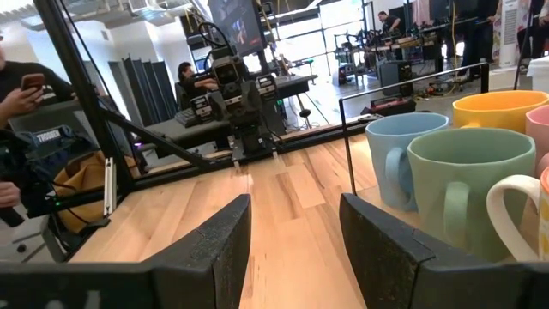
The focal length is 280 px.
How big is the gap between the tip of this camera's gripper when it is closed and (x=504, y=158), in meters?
0.23

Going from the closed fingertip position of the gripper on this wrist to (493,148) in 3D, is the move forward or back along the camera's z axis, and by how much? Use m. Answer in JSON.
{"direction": "forward", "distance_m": 0.139}

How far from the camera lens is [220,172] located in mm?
741

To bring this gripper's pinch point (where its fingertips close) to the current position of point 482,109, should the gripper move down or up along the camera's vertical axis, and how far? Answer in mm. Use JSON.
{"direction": "up", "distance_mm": 77}

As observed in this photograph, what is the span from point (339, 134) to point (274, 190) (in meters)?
0.31

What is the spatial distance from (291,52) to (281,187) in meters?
4.13

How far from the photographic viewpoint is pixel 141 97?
12.989 ft

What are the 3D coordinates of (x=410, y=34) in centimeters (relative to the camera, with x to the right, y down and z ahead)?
(196.6, -174.5, 393.5)

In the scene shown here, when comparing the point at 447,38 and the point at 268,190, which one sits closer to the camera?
the point at 268,190

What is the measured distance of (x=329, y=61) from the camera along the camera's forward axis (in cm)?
444.6

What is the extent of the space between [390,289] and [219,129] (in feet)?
3.37

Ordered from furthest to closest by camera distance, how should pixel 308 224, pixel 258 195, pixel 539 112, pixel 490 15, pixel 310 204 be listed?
pixel 490 15
pixel 258 195
pixel 310 204
pixel 308 224
pixel 539 112

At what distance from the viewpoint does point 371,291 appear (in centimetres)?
8.1

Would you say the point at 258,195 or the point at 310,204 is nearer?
the point at 310,204

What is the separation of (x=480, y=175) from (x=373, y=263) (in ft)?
0.57

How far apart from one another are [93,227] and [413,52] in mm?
4534

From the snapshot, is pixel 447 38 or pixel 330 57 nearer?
pixel 447 38

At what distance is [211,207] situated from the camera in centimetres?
56.1

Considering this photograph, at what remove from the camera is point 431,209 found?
0.785ft

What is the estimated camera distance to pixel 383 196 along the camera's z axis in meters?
0.35

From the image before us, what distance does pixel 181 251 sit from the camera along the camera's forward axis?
61 millimetres

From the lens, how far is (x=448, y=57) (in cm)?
378.3

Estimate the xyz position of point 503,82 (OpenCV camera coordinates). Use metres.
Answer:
(2.608, -0.831, 3.090)

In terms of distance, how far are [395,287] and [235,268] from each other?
1.67 inches

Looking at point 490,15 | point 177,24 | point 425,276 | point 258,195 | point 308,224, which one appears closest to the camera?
point 425,276

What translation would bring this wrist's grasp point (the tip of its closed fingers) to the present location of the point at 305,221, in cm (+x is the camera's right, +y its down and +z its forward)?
(4.0, 8.4, 32.9)

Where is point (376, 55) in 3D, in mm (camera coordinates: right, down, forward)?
(1566, -1540, 4199)
